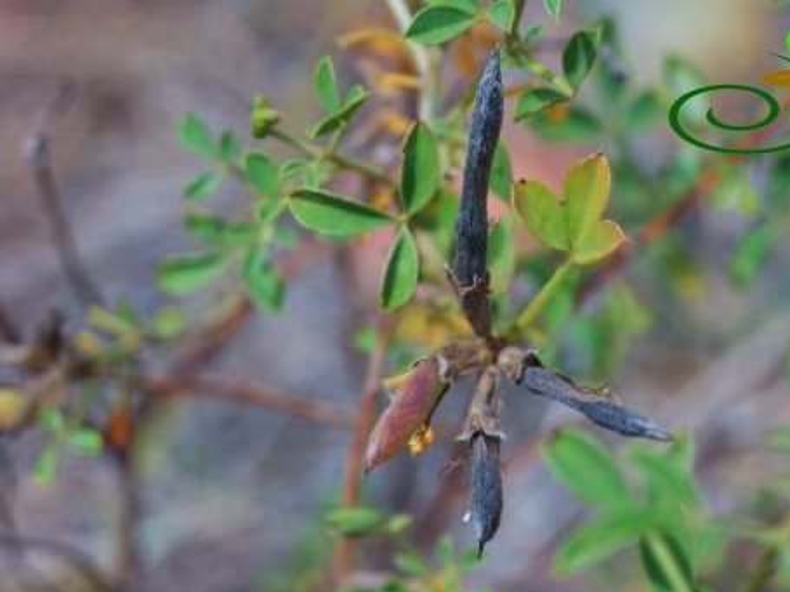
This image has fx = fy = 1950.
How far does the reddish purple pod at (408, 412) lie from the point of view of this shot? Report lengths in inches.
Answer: ~7.1 in
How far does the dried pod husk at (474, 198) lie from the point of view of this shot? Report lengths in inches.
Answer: ~7.1 in
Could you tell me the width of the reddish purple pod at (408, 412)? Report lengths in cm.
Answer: ~0.4 cm
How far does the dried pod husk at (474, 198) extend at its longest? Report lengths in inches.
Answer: ~1.0 in
